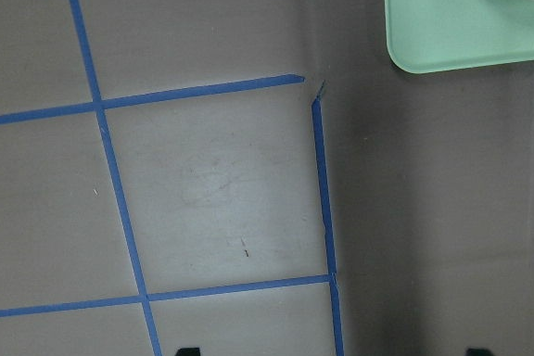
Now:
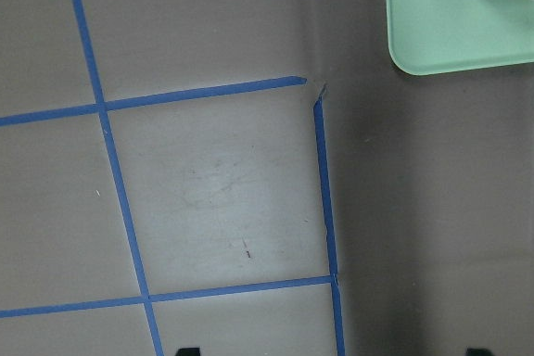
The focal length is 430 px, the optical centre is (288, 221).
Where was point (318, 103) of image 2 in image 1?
[316, 101]
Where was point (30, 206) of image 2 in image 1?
[27, 205]
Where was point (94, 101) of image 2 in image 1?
[91, 99]
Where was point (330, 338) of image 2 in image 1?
[328, 337]
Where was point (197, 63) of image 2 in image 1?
[194, 61]
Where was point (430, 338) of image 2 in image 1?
[429, 337]
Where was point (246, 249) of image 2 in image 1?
[244, 248]
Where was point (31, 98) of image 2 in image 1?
[27, 97]
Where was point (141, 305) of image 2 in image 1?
[139, 304]
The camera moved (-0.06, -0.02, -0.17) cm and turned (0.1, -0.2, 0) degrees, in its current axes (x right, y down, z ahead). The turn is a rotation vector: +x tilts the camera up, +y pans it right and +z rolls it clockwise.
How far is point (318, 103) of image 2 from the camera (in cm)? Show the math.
In image 1: (316, 101)
Lens distortion: small
Without the rotation = (316, 101) rotated by (-0.1, 0.2, 0) degrees = (317, 102)
Parallax in x = 317 - 318 = -1 px, too small to triangulate
Depth by eye ≈ 48.2 cm
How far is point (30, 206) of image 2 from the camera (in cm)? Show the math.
In image 1: (27, 205)
Lens distortion: small
Without the rotation = (27, 205) rotated by (-0.1, 0.2, 0) degrees = (29, 206)
Parallax in x = 29 - 30 = -1 px, too small to triangulate
Depth by eye ≈ 52.0 cm
